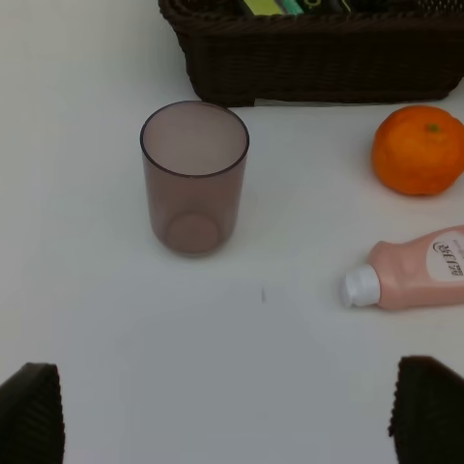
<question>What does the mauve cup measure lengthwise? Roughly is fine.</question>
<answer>4 inches</answer>
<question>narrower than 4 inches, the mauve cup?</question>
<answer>yes</answer>
